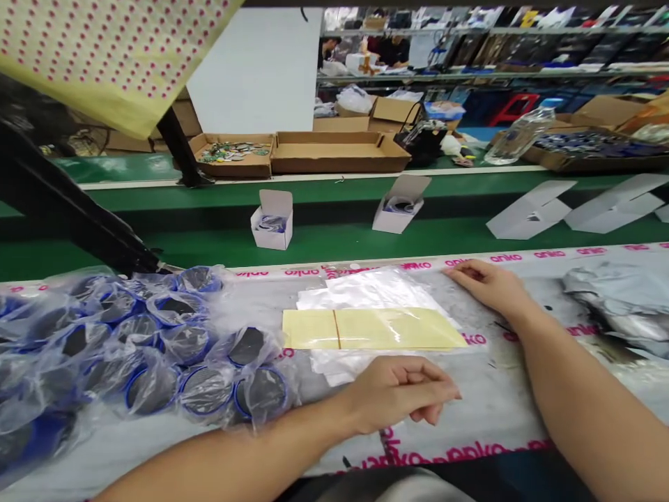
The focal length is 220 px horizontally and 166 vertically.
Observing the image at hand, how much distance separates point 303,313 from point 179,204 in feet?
1.949

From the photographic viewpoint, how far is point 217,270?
1.062ft

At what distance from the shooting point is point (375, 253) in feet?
2.204

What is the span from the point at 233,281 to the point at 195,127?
5.776 feet

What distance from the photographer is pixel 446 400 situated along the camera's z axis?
23.9cm

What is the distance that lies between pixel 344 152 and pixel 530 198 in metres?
0.476

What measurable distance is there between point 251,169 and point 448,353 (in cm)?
70.7

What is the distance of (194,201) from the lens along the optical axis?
0.602m

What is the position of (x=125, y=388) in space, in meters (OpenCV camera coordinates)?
(-0.233, 0.206, 0.204)

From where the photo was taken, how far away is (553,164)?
0.830 metres

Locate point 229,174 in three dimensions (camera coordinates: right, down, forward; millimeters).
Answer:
(-314, -307, 599)

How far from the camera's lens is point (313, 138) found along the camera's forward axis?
837mm

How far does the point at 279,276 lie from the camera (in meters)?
0.390

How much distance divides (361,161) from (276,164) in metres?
0.260

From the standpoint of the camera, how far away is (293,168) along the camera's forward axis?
0.655 meters

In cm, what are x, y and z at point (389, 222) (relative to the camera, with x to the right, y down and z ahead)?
(11.3, -8.4, 50.4)

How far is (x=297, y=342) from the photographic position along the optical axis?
31.7cm
